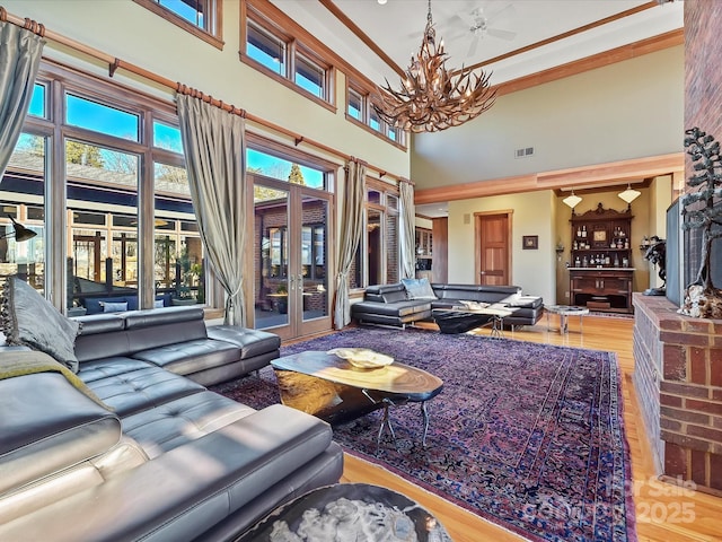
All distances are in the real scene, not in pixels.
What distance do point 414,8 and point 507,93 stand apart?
344 centimetres

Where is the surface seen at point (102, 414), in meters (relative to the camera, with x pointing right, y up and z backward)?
(-0.68, -0.38, -0.92)

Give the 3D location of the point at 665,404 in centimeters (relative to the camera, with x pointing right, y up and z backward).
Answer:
(164, -72, -188)

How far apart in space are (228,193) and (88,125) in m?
1.39

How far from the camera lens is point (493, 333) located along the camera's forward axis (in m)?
5.35

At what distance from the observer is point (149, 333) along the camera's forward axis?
3.03m

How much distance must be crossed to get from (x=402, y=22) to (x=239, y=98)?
2903 millimetres

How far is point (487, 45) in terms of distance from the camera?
6113 millimetres

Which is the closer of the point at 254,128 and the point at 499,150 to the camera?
the point at 254,128

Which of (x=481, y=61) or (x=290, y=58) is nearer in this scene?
(x=290, y=58)

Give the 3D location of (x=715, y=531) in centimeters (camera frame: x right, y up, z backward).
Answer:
(153, -112, -150)

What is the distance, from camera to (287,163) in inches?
210

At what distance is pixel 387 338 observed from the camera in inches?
205

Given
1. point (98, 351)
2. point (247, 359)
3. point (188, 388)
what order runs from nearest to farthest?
point (188, 388), point (98, 351), point (247, 359)

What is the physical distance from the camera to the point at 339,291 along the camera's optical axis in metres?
6.02

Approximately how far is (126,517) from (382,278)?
701 centimetres

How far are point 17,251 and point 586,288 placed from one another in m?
9.97

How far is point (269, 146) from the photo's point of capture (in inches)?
192

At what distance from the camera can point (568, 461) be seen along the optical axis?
2.00 m

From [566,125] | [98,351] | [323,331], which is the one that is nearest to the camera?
[98,351]

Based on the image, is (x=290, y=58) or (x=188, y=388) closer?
(x=188, y=388)

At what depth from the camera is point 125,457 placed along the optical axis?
115 cm

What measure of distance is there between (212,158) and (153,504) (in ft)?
12.8
